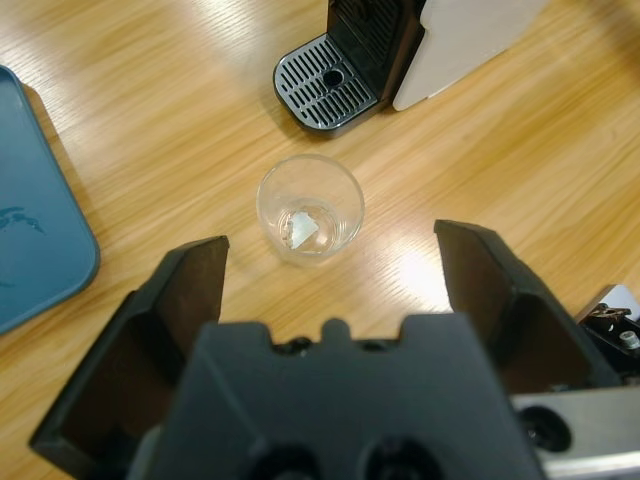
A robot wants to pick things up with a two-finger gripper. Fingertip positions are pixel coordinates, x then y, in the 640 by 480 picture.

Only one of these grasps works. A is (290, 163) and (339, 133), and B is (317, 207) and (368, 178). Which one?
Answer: B

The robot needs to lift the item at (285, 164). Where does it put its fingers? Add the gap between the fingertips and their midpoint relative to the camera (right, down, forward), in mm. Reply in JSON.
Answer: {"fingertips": [[251, 207], [367, 205]], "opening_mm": 90, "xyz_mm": [-12, -41, 230]}

